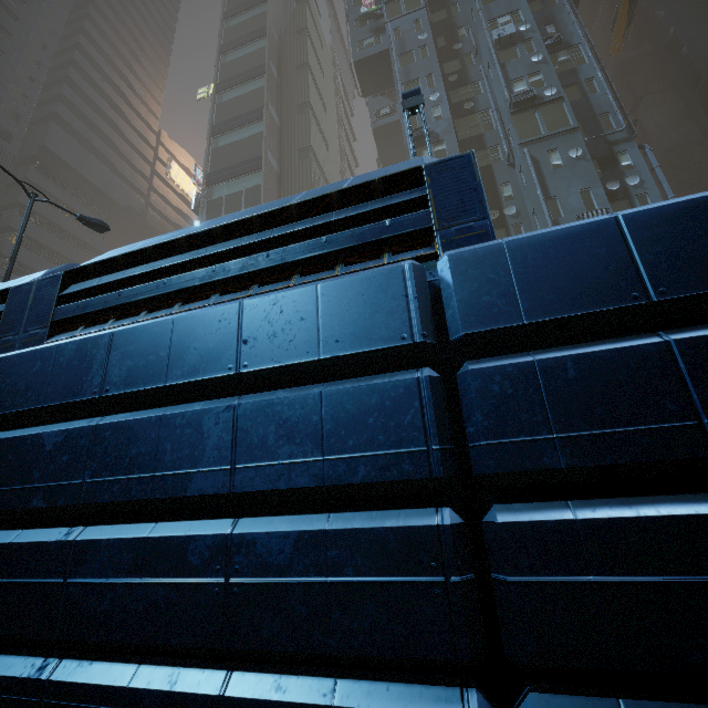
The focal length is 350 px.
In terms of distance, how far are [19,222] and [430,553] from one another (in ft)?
155

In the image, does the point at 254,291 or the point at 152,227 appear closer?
the point at 254,291

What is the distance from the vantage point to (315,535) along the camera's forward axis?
2.38m

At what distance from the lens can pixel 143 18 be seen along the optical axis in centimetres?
5469

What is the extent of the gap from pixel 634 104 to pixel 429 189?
45.2 metres

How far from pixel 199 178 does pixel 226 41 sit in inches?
1097

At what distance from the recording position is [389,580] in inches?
85.2

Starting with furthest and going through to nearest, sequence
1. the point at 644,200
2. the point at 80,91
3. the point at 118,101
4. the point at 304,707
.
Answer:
the point at 118,101
the point at 80,91
the point at 644,200
the point at 304,707

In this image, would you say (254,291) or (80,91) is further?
(80,91)

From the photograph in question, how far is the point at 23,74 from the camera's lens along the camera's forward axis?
130 feet

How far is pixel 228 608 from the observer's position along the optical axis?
2.39 m

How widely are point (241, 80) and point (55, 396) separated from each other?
41.6 m

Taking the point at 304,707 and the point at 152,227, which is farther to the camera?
the point at 152,227

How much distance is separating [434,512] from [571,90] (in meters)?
28.8

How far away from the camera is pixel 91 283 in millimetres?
4707

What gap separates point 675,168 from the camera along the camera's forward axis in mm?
29453

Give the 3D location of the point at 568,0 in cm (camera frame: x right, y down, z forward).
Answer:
(1549, -2557, 2561)

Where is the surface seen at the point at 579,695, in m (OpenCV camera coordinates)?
(1.16, 1.76, 1.83)

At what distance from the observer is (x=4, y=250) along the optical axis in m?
32.3

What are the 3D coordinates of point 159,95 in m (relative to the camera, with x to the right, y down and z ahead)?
(-30.06, -40.00, 54.81)

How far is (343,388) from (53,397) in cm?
307

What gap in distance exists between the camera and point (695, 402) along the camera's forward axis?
200 cm

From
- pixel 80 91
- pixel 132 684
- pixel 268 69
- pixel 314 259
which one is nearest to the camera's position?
pixel 132 684
